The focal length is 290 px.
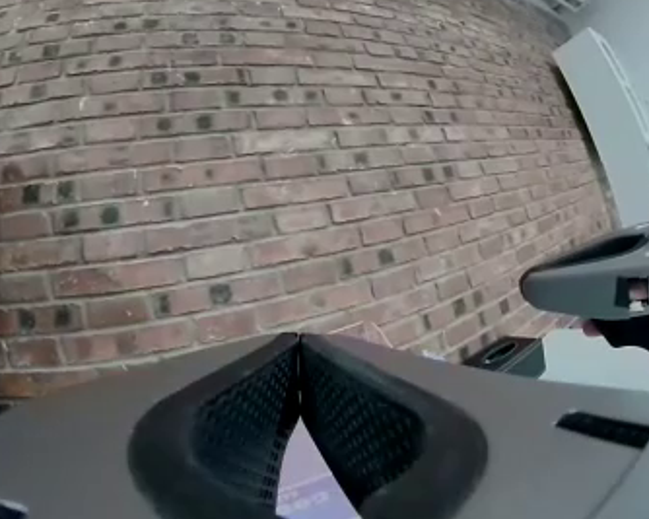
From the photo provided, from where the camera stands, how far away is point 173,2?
0.509m

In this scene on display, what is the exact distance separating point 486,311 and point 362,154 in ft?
1.805

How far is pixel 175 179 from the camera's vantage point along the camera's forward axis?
0.511 metres

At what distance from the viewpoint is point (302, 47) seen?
63.5cm

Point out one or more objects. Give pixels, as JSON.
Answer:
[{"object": "notebook", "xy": [323, 506]}]

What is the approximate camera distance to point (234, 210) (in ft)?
1.807

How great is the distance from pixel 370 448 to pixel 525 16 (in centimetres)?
231.5

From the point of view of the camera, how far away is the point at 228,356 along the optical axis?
0.089 metres

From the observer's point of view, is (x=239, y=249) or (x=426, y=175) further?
(x=426, y=175)

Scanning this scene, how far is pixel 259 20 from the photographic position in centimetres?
59.3

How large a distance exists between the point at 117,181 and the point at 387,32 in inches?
35.23

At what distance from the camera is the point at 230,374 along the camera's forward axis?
78 millimetres

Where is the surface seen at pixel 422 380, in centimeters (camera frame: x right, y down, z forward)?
(2.5, 3.2, 7.6)

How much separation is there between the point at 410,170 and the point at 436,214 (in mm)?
135

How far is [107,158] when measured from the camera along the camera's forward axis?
46.1cm

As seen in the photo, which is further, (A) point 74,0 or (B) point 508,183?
(B) point 508,183

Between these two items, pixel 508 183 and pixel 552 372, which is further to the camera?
pixel 508 183

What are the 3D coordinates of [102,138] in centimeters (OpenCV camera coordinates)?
(-44.2, -21.8, 45.5)
